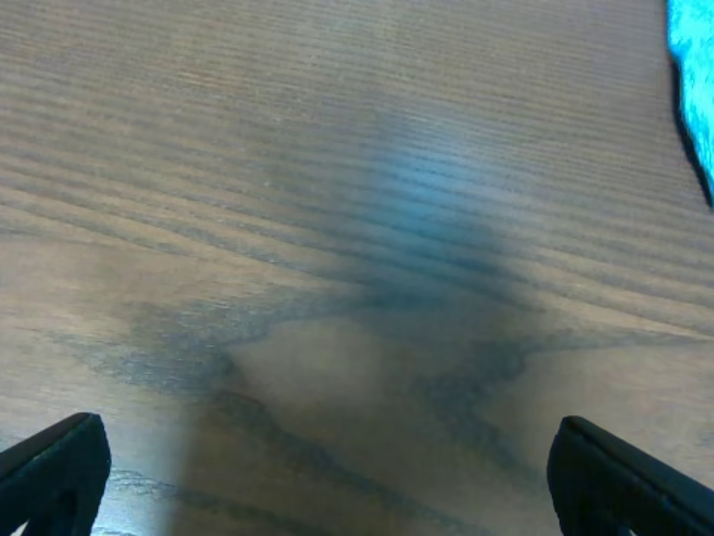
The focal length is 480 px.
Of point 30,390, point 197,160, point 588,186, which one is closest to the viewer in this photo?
point 30,390

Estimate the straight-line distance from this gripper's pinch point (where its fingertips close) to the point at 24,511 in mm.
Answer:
50

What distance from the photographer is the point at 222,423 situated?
150 millimetres

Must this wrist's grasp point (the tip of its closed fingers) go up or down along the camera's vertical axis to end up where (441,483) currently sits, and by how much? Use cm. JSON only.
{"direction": "down", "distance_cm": 3.4}

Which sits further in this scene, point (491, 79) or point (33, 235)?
point (491, 79)

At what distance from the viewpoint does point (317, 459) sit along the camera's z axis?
0.151 m

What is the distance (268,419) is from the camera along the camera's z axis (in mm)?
153

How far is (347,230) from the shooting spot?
18.1cm

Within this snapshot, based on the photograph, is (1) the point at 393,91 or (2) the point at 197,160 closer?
(2) the point at 197,160

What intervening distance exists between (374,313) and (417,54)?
12.2 cm

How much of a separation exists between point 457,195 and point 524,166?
0.111ft

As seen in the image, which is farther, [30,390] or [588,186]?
[588,186]

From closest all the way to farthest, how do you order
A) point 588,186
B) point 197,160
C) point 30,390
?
point 30,390
point 197,160
point 588,186

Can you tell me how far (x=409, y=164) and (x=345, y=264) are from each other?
0.051 m

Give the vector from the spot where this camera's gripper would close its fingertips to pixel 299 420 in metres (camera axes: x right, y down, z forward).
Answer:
(-0.011, 0.015, 0.059)

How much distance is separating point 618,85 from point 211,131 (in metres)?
0.182

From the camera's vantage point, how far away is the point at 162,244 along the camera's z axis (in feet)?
0.553

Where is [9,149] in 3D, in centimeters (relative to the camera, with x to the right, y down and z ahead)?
(-13.2, -4.5, 17.3)

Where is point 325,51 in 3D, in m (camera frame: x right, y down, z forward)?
(-0.014, -0.095, 0.210)

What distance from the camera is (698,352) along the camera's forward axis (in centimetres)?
18.4

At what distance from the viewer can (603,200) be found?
0.202 meters

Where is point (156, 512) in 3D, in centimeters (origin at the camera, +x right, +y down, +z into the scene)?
(-5.9, 7.3, 13.9)

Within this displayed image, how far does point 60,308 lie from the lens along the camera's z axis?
0.509 feet

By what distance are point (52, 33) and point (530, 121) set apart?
207 mm

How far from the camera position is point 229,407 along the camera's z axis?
0.153 meters

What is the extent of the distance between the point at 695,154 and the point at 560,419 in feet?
0.450

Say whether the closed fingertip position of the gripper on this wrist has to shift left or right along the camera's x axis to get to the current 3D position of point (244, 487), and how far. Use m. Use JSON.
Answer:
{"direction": "left", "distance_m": 0.027}
